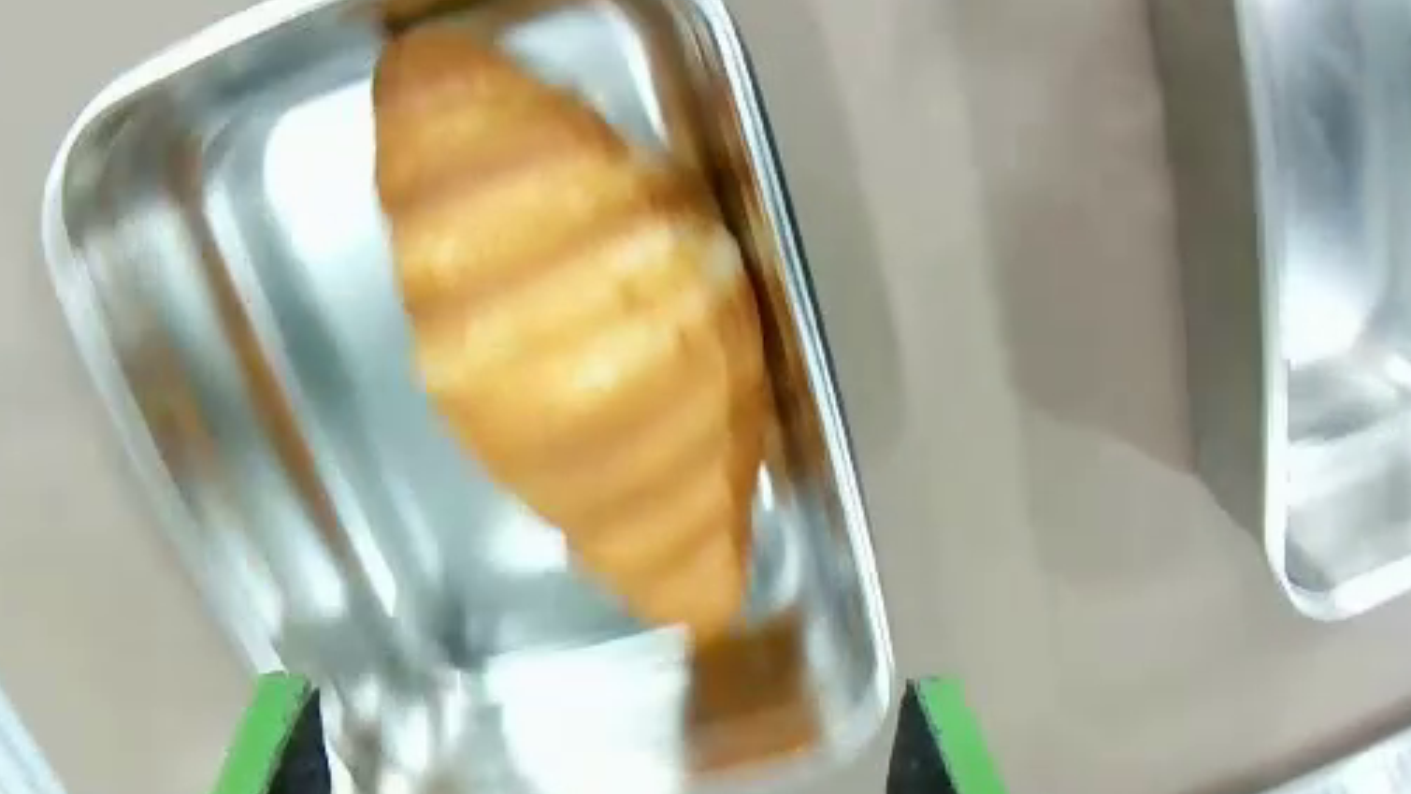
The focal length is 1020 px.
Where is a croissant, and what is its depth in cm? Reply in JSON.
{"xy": [579, 295], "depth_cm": 18.3}
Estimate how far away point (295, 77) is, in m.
0.201
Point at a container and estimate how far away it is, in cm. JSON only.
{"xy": [509, 722], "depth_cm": 25.0}
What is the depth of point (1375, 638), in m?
0.274
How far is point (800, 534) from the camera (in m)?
0.236
